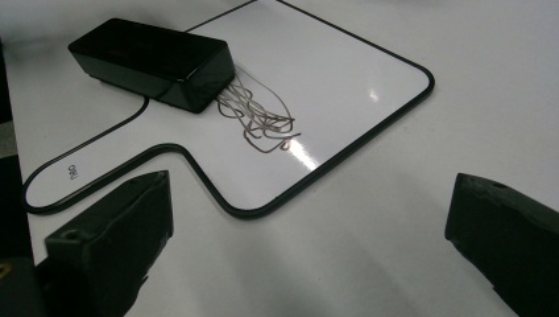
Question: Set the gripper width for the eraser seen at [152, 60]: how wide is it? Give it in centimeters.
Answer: Roughly 5 cm.

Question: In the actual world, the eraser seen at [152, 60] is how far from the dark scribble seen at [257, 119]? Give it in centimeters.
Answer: Roughly 8 cm.

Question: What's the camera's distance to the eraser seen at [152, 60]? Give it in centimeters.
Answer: Roughly 19 cm.

